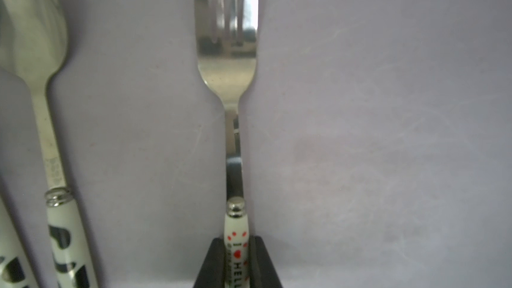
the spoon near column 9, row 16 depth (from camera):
6.6 cm
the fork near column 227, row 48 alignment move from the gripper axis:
left: 0.4 cm, up: 8.1 cm
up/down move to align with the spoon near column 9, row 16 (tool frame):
up: 9.1 cm
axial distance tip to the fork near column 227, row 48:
1.9 cm
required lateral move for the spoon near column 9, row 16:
left
